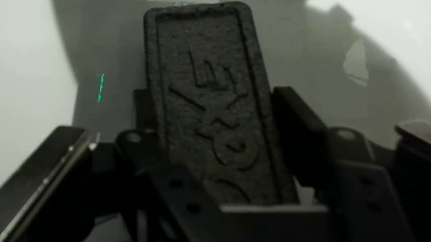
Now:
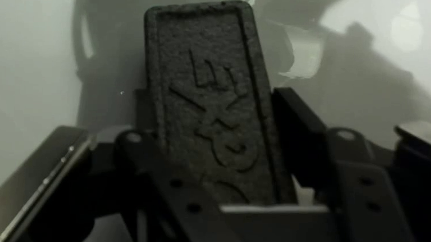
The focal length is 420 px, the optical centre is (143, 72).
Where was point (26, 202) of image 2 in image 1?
on the gripper
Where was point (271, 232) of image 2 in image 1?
on the gripper
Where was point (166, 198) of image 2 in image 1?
on the gripper
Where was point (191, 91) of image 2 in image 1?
moved
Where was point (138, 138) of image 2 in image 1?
on the gripper
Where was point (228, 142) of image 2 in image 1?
moved
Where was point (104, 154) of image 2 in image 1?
on the gripper
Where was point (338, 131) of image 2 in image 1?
on the gripper
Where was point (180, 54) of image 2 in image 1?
moved
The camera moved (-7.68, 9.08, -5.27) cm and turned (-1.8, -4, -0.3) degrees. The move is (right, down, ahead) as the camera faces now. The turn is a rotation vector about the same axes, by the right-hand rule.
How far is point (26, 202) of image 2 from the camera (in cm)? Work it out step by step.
Match in image 1: it moves with the camera, so can't triangulate
Estimated depth ≈ 9.3 cm
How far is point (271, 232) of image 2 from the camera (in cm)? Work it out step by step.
Match in image 1: it moves with the camera, so can't triangulate
Estimated depth ≈ 8.8 cm
